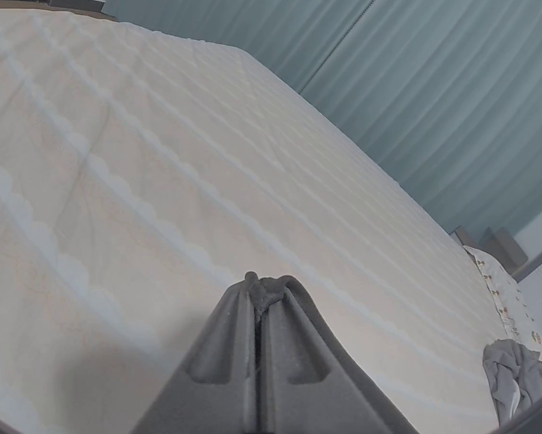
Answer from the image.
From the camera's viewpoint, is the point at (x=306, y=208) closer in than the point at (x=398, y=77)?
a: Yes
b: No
a
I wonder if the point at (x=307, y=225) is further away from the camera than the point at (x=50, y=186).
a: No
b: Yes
b
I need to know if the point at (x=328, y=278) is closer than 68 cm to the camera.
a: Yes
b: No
a
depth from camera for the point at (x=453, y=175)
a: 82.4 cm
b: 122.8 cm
b
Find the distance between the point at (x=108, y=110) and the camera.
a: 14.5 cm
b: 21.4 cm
b
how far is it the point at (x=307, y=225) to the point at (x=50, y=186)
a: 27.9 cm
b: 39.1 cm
a
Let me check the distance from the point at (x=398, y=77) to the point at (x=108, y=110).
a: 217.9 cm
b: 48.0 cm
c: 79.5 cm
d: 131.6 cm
d
